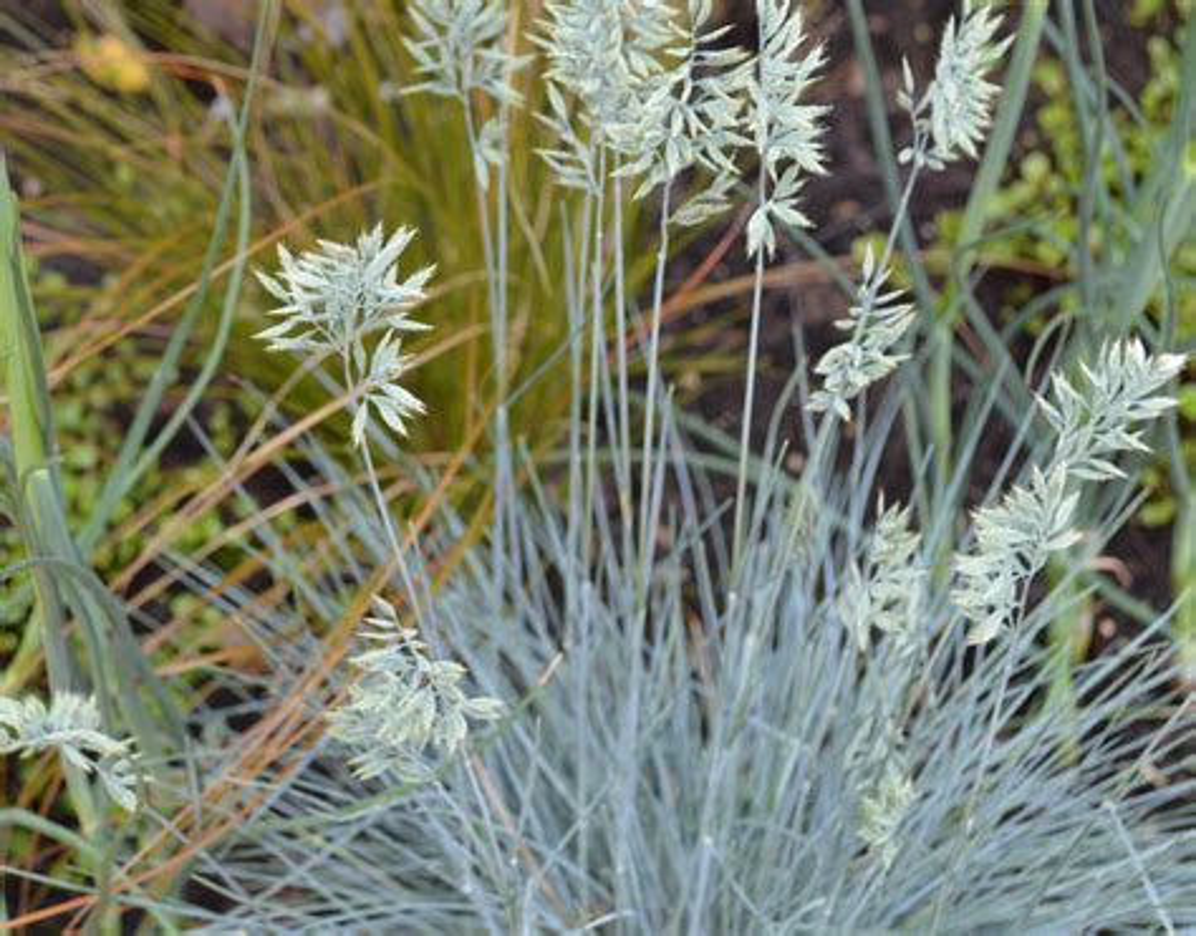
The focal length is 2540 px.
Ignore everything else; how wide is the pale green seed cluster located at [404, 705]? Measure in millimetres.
42 mm
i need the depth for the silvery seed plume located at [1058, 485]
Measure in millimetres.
585 mm
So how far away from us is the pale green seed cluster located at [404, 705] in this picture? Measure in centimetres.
60.5 cm
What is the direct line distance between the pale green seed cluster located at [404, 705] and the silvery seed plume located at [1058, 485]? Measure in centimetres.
16.2 cm
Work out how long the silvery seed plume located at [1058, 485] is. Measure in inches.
3.2 in
